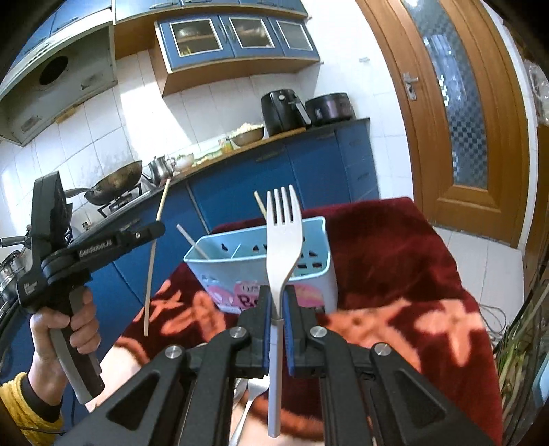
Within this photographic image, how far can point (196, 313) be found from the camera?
0.317 metres

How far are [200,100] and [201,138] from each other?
265 mm

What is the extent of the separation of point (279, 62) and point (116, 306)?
159.0 cm

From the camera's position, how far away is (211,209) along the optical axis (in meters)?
0.760

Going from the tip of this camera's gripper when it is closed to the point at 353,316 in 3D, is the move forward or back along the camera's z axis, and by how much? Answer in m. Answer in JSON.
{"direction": "forward", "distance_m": 0.093}

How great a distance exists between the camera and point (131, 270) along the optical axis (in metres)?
0.620

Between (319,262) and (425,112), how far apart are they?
126.1 cm

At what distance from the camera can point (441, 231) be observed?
1082 millimetres

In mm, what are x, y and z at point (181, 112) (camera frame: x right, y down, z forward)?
(-558, -748, 1002)

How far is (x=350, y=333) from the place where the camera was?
0.206m

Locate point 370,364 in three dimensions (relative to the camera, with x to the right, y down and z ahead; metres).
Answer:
(0.037, 0.049, 0.064)

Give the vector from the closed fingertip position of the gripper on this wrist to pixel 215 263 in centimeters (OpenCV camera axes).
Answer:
(-7.1, -0.7, 11.2)

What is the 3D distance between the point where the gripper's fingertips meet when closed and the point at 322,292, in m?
0.120

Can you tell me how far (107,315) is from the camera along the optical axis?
574mm

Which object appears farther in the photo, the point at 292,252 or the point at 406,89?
the point at 406,89

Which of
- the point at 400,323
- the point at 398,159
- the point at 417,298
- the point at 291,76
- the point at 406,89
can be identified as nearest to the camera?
the point at 400,323

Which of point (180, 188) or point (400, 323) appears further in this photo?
point (180, 188)

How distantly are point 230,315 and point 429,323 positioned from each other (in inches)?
10.53

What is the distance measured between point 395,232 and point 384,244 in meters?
0.041

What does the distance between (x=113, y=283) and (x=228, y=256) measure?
0.591m

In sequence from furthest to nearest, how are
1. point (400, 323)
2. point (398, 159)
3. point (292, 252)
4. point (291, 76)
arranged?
point (291, 76) > point (398, 159) > point (400, 323) > point (292, 252)

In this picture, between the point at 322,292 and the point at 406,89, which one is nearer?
the point at 322,292

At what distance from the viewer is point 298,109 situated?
1.008 metres

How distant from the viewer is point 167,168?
96.2 cm

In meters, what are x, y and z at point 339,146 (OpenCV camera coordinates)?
(0.369, -0.528, 1.090)

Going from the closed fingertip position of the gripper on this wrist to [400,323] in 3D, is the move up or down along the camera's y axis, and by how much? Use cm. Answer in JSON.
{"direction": "down", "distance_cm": 5.6}

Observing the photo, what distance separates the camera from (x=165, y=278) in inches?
27.69
